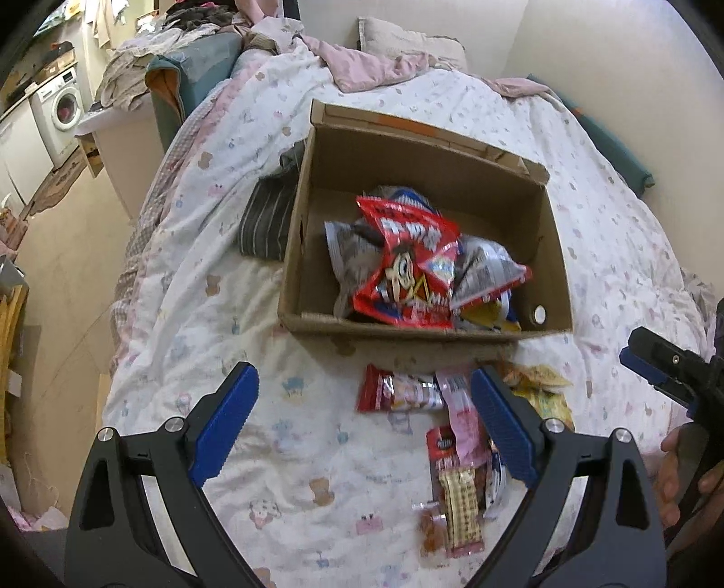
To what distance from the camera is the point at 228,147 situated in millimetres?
343

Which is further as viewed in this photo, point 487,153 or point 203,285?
point 487,153

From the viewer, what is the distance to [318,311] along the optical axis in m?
0.27

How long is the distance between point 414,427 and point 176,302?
0.910 feet

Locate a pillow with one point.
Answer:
(407, 40)

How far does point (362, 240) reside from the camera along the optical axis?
264 mm

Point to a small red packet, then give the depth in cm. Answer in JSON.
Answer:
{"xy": [399, 393], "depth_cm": 23.6}

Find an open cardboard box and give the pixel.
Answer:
[295,245]

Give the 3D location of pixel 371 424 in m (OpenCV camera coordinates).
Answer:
(0.007, 0.119, 0.229)

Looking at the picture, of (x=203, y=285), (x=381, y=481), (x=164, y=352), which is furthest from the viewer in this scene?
(x=203, y=285)

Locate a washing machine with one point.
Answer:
[58, 108]

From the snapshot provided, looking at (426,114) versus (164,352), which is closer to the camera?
(164,352)

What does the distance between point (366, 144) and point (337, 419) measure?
25.9 centimetres

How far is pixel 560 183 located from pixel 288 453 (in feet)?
2.56

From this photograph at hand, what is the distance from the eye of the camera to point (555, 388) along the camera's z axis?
234 millimetres

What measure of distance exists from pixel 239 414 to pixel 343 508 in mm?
168

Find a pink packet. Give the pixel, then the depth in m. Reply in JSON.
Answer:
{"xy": [462, 417], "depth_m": 0.237}

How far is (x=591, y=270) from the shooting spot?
0.38 metres

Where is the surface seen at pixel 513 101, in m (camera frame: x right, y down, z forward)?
(0.648, -0.819, 0.874)

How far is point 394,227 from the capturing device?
0.21 metres

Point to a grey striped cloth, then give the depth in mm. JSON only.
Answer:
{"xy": [266, 217], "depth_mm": 292}

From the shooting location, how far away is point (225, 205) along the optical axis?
0.33 meters

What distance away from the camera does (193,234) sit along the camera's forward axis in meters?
0.30
